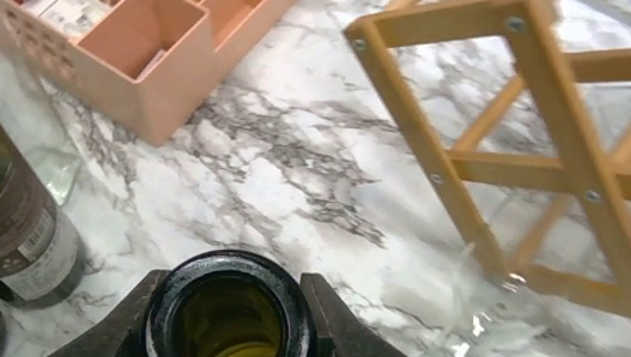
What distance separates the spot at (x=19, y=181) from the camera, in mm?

The distance from the camera to the spot at (x=19, y=181) is 324 mm.

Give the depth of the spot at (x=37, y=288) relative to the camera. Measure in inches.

From where the picture was taken, the spot at (x=37, y=288) is about 15.4 in away.

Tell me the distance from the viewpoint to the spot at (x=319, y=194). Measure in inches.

The range from the camera to the spot at (x=319, y=194) is 19.4 in.

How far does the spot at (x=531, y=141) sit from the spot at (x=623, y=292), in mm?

Taking depth into account, the spot at (x=623, y=292) and the spot at (x=531, y=141) are 192 mm apart.

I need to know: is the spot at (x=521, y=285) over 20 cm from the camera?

Yes

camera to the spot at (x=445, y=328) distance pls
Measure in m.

The range from the camera to the spot at (x=445, y=328) is 0.447 m.

